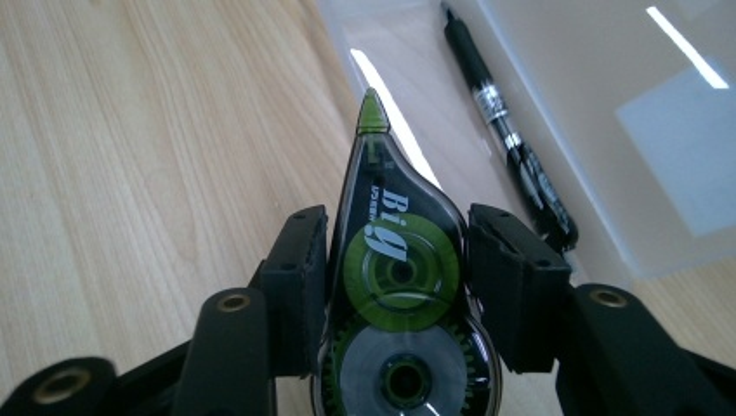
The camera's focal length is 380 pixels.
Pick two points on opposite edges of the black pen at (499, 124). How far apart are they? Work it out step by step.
True size ~ 11.9 cm
Edges: (446, 28), (567, 248)
Size in the image = sqrt((567 - 446)**2 + (248 - 28)**2) = 251 px
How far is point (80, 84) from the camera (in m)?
0.167
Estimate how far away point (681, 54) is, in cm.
21.5
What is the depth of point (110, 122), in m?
0.163
